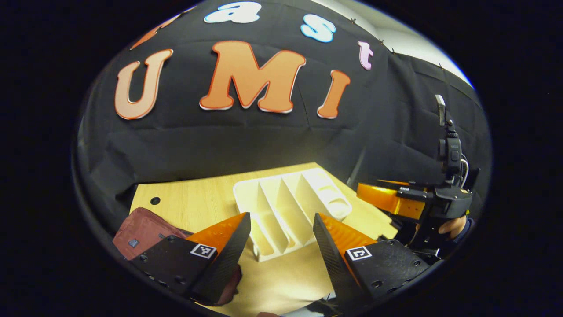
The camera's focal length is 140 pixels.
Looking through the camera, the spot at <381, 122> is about 85.6 centimeters away.
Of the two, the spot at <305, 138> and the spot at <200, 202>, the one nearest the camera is the spot at <200, 202>.
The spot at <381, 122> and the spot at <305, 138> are 70.5 centimeters apart.
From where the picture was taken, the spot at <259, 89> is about 43.5 centimeters away.
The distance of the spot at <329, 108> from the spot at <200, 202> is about 77.5 centimeters.
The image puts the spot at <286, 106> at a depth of 52.4 centimeters.
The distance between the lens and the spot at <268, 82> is 43.0 centimeters.
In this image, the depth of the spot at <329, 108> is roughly 62.6 centimeters.
